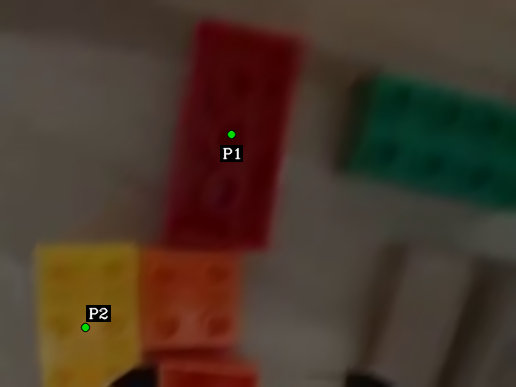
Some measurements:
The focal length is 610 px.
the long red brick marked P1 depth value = 183 millimeters
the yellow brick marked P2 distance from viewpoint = 190 millimeters
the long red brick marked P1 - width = 32 millimeters
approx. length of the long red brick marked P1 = 66 millimeters
